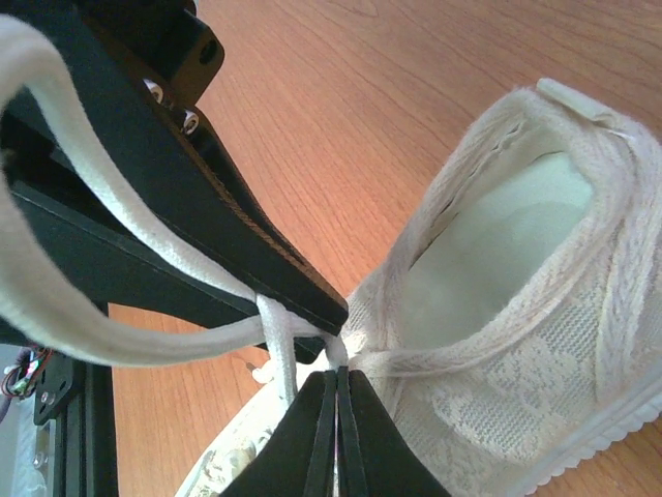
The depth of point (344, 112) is 25.3 cm.
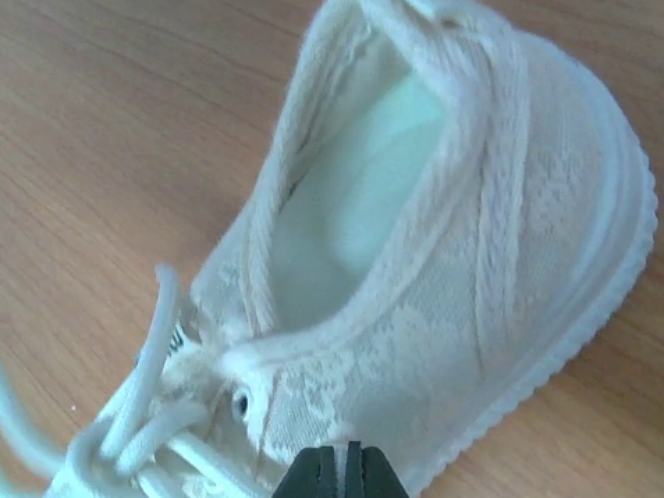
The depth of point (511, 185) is 8.6 cm.
